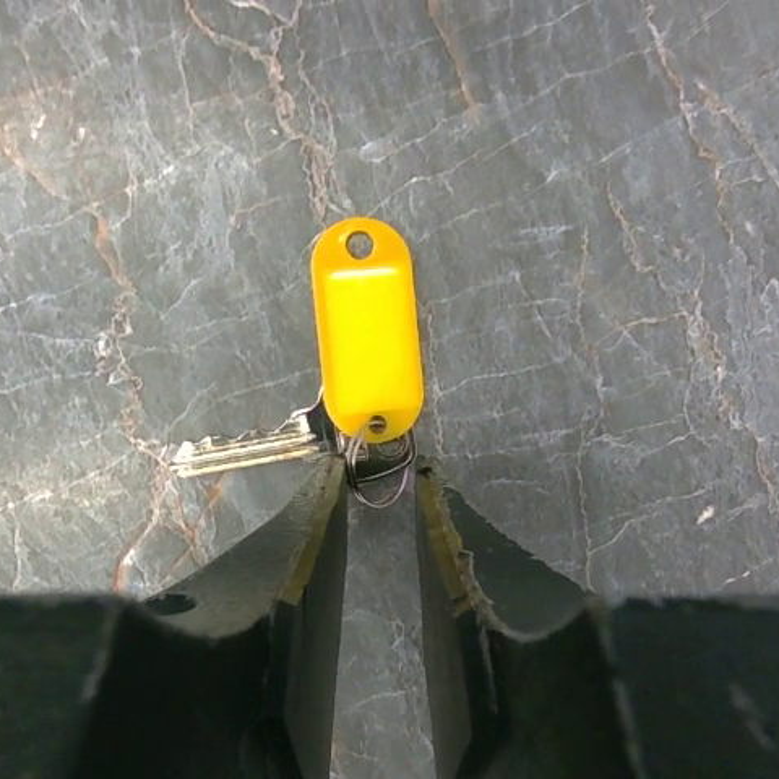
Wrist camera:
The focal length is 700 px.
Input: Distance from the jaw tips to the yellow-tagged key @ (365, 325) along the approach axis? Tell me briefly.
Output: To be level with the yellow-tagged key @ (365, 325), the gripper must still advance 2.0 cm.
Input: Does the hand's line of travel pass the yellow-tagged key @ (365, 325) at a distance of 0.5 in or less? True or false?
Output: False.
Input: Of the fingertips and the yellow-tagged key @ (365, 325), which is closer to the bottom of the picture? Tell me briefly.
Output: The fingertips are nearer the bottom of the picture than the yellow-tagged key @ (365, 325).
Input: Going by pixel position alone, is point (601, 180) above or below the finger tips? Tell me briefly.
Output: Point (601, 180) appears above the finger tips in the frame.
